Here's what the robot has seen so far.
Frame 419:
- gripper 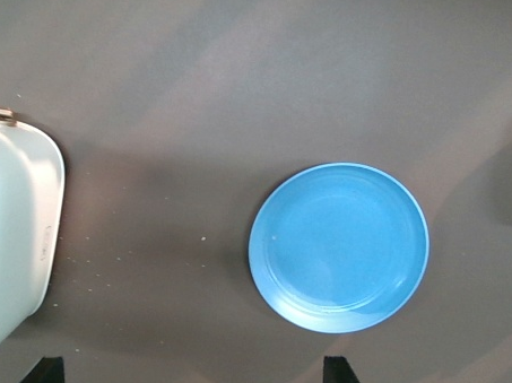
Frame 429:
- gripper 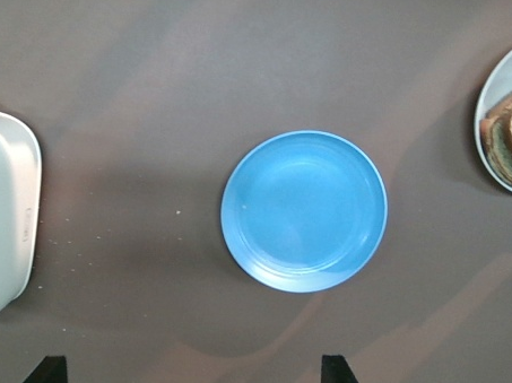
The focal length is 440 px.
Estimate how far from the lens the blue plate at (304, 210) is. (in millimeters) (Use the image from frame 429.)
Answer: Roughly 544 millimeters
